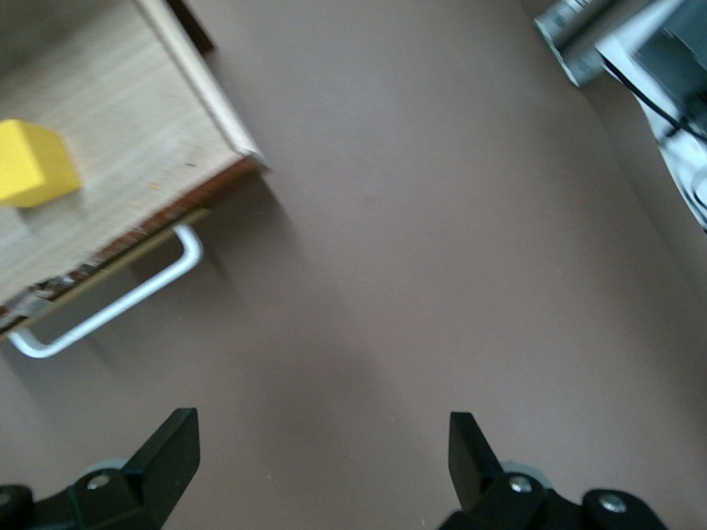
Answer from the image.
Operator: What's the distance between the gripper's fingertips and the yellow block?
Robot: 29.0 cm
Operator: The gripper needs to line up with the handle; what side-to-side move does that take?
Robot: Left by 25.5 cm
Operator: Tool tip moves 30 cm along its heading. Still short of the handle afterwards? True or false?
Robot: False
